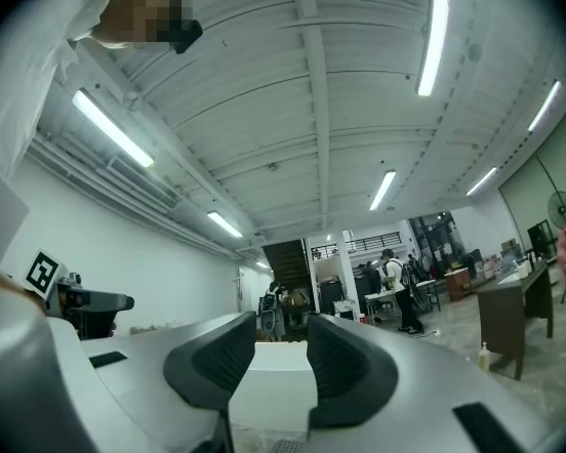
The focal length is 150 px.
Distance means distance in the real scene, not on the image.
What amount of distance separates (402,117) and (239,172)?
240.6 centimetres

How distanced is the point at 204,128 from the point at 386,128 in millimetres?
2285

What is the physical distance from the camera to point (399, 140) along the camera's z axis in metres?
1.825

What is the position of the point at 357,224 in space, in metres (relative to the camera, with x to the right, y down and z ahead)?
(2.088, -0.056, 4.085)

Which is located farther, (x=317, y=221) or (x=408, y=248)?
(x=408, y=248)

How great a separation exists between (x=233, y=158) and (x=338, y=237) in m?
3.256

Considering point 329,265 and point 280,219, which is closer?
point 280,219

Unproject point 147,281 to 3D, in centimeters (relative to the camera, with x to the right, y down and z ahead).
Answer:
(-245.4, 95.8, 214.8)

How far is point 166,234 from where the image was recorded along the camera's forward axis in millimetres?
2776

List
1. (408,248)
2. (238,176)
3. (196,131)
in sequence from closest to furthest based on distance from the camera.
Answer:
1. (196,131)
2. (238,176)
3. (408,248)

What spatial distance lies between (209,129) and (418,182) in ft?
13.152

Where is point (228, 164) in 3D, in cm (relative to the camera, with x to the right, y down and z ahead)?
(-77.7, -88.8, 205.9)

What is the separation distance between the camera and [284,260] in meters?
5.101

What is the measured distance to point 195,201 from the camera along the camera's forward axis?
2641 mm

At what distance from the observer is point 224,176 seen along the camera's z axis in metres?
2.248

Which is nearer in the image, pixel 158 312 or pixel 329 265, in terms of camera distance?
pixel 158 312

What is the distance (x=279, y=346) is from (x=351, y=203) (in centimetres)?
308.5

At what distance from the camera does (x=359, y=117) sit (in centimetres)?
155.4

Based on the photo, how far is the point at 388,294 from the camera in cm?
286.4

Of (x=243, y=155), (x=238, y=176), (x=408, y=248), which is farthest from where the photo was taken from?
(x=408, y=248)

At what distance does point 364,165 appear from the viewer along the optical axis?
2.300 meters

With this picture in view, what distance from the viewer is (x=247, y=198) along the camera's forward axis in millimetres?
2813

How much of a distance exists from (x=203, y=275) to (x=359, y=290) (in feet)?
13.315
